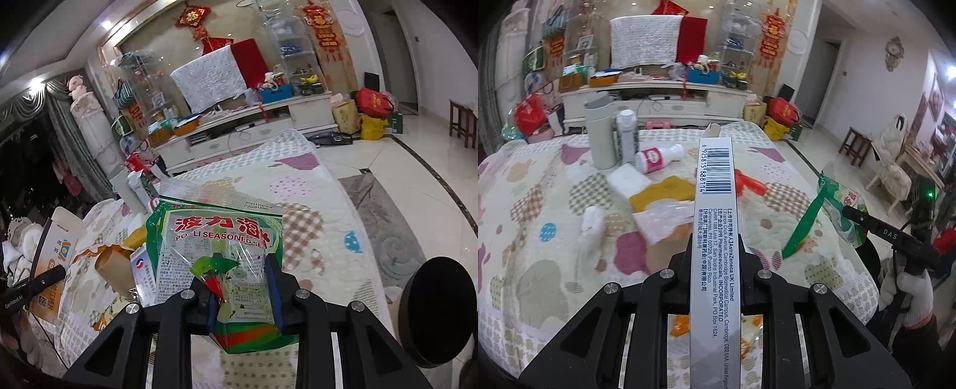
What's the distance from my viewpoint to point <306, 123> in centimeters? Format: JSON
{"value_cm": 149.8}

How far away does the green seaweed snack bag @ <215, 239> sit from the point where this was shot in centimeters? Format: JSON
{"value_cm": 12.0}

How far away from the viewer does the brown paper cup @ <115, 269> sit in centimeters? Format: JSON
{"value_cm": 23.7}

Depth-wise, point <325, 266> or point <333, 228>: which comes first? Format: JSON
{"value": "point <325, 266>"}

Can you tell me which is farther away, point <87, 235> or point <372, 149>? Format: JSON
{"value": "point <372, 149>"}

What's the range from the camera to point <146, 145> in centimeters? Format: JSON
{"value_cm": 207.2}

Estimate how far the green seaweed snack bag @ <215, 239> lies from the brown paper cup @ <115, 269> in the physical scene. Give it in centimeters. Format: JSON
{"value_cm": 23.1}

